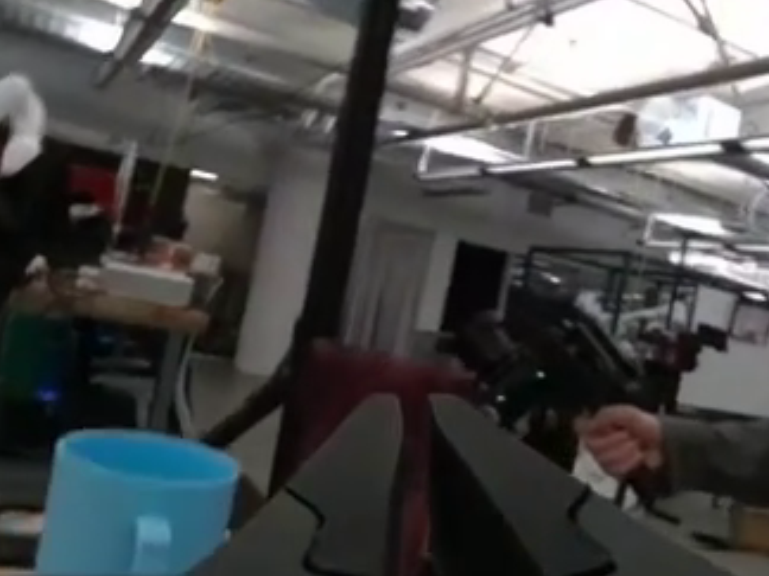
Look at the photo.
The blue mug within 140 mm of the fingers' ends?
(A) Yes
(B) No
B
